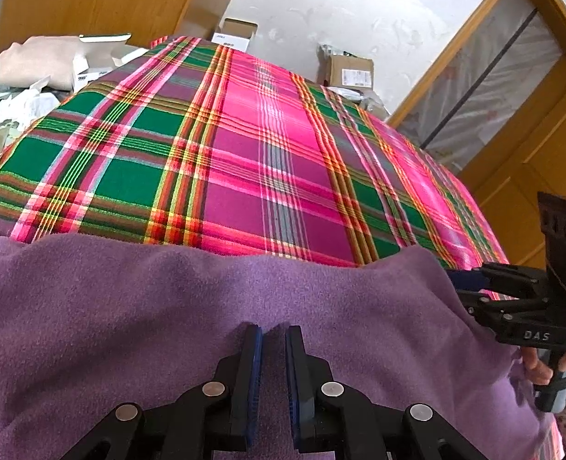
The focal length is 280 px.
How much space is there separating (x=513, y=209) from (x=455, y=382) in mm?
1670

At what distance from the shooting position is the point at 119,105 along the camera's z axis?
0.194m

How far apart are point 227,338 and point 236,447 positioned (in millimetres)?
52

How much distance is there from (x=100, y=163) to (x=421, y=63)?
147.0 centimetres

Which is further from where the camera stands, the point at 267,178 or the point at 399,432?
the point at 267,178

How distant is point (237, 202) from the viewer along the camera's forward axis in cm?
18.3

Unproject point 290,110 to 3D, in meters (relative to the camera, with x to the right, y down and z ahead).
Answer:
(0.010, -0.155, 0.342)

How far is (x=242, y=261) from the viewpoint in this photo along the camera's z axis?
129mm

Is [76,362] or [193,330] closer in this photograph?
[76,362]

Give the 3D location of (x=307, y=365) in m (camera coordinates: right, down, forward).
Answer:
(0.008, 0.045, 0.086)

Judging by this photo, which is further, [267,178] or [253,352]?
[267,178]

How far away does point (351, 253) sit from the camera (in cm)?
20.5

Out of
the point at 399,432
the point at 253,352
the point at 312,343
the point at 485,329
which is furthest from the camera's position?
the point at 485,329

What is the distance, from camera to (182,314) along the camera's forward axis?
0.102m

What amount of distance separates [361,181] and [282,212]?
5.44 inches

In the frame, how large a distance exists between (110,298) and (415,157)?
0.572 m

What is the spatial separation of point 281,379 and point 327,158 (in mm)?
233

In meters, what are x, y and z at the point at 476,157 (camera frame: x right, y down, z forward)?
(1.412, -0.571, 1.688)

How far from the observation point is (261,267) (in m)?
0.131

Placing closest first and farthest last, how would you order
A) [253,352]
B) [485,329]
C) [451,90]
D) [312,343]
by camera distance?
[253,352]
[312,343]
[485,329]
[451,90]

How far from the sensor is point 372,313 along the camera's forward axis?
0.144 meters

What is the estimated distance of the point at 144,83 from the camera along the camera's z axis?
0.764 feet

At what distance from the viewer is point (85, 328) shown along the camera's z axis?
0.237ft
